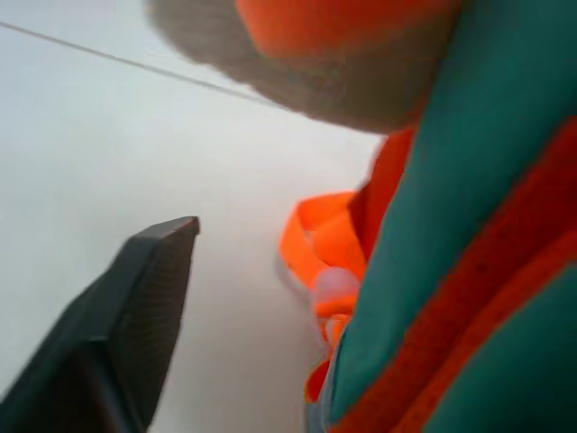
<question>Is point x=383, y=373 at less than 1 inch from the camera? Answer yes or no.</question>
<answer>no</answer>
<question>Ranking point x=179, y=231 and point x=132, y=294 by distance from the camera, which comes out farther?</question>
<answer>point x=179, y=231</answer>
<question>Out of point x=558, y=170 and point x=181, y=292, which is closer in?</question>
<answer>point x=558, y=170</answer>
<question>If I'm looking through this camera, how far away is point x=146, y=410?</question>
<answer>about 2.6 inches</answer>
